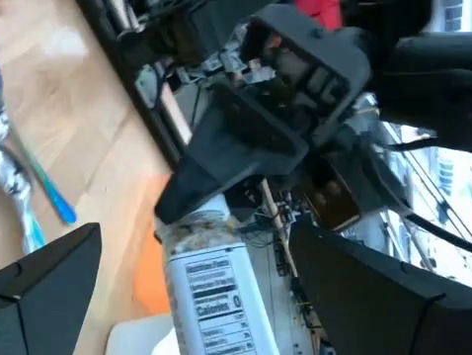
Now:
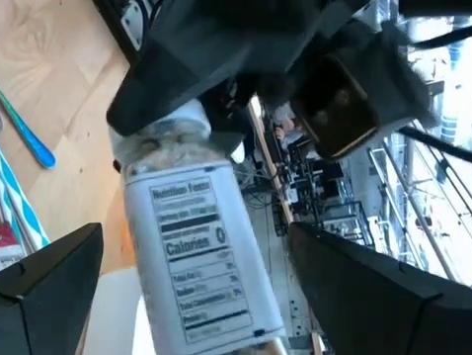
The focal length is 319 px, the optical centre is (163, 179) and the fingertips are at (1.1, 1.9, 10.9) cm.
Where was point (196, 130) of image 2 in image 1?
[219, 217]
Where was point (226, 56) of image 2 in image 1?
[241, 168]
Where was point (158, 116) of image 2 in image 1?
[192, 209]
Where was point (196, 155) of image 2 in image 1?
[219, 239]
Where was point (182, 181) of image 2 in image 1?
[208, 259]
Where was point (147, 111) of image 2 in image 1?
[184, 206]
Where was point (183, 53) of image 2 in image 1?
[210, 163]
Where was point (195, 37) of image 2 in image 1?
[217, 146]
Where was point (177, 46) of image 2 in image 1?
[205, 158]
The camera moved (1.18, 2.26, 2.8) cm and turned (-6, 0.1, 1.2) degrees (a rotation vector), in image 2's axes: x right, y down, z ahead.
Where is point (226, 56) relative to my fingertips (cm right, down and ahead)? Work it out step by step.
Match in image 1: (241, 168)
Lens distortion: small
Corrected for the turn = (241, 168) rotated by (6, -0.1, -1.2) degrees = (241, 133)
Parallax in y = 133 - 56 = 77 px
Pixels from centre = 133 - 179 = -46 px
Depth = (focal length · move down - pixels from centre · move ahead) / parallax = (319 · 2.26 - (-46) · 2.8) / 77 = (720.94 - (-128.8)) / 77 = 849.74 / 77 = 11.0 cm
Right of the camera = (x - centre x) · depth / focal length = (226 - 163) · 11.0 / 319 = 2.2 cm
Down from the camera = (y - centre y) · depth / focal length = (56 - 179) · 11.0 / 319 = -4.2 cm
From the fingertips = (right, down, depth) - fingertips = (2.2, -4.2, 11.0) - (1.1, 1.9, 10.9) = (1.1, -6.1, 0.1) cm
Between the fingers? no
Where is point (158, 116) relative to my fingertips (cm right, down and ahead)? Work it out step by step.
Match in image 1: (192, 209)
Lens distortion: small
Corrected for the turn = (192, 209) rotated by (6, -0.1, -1.2) degrees = (192, 175)
Parallax in y = 175 - 116 = 59 px
Pixels from centre = 175 - 179 = -4 px
Depth = (focal length · move down - pixels from centre · move ahead) / parallax = (319 · 2.26 - (-4) · 2.8) / 59 = (720.94 - (-11.2)) / 59 = 732.14 / 59 = 12.4 cm
Right of the camera = (x - centre x) · depth / focal length = (158 - 163) · 12.4 / 319 = -0.2 cm
Down from the camera = (y - centre y) · depth / focal length = (116 - 179) · 12.4 / 319 = -2.4 cm
From the fingertips = (right, down, depth) - fingertips = (-0.2, -2.4, 12.4) - (1.1, 1.9, 10.9) = (-1.3, -4.3, 1.5) cm
Between the fingers? no
